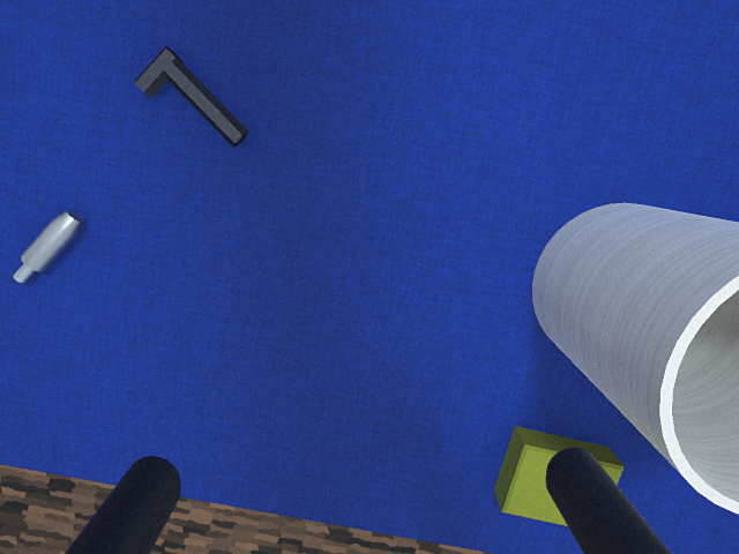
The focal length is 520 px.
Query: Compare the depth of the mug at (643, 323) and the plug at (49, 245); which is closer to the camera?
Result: The mug.
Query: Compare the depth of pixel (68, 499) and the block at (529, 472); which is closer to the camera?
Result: The block at (529, 472).
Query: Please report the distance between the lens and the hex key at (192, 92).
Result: 20.9 centimetres.
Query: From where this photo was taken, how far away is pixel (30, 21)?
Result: 21.1 centimetres.
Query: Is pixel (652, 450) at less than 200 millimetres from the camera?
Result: No.
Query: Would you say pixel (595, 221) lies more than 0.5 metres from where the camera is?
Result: No.
